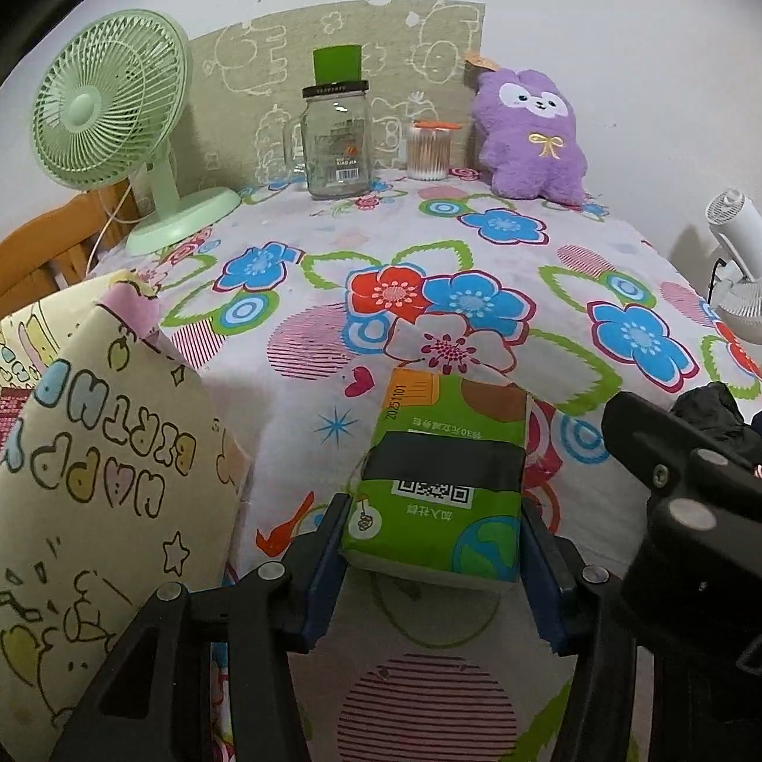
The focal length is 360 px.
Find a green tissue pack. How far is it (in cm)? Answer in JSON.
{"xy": [437, 498], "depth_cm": 10.4}
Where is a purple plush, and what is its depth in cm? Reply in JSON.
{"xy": [531, 152], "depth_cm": 32.1}
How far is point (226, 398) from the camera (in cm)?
16.6
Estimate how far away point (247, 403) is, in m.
0.164
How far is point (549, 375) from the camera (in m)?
0.180
